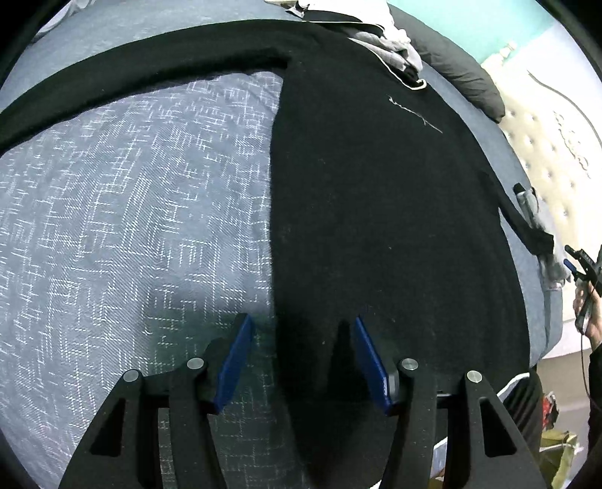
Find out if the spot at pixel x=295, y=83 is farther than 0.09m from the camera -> Yes.
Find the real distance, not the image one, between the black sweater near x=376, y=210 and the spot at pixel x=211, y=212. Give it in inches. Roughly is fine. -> It comes to 5in.
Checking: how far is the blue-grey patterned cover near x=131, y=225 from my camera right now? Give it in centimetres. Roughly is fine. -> Somewhere near 11cm.
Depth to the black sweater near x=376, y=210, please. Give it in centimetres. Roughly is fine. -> About 18cm.
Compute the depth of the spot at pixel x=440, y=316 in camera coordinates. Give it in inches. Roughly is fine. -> 7in.
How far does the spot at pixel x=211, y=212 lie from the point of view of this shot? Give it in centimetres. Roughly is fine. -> Depth: 13cm.
